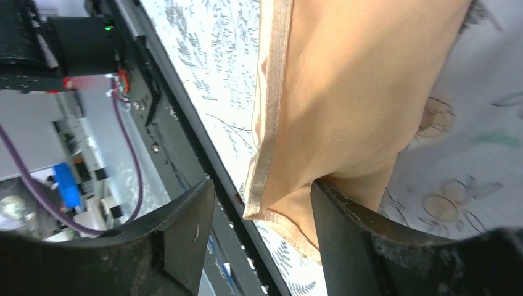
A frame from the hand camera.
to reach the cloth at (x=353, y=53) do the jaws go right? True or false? true
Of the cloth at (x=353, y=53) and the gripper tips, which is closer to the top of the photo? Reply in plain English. The cloth at (x=353, y=53) is closer to the top edge than the gripper tips.
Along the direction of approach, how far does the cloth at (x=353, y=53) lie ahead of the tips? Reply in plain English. 0.4 in in the pointing direction.
